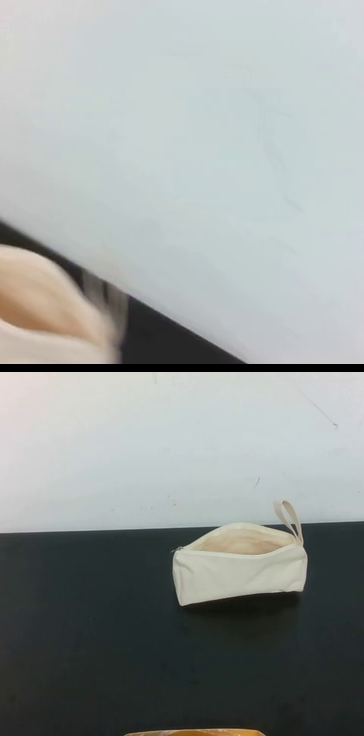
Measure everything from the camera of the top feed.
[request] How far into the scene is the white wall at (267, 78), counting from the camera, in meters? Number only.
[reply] 0.48
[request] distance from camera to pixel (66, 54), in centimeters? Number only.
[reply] 55
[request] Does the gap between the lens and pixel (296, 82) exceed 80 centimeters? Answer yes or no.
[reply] No
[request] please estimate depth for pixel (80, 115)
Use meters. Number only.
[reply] 0.57
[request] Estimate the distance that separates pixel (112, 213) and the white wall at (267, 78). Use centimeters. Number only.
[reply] 22
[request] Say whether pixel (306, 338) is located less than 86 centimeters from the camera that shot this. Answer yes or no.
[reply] Yes
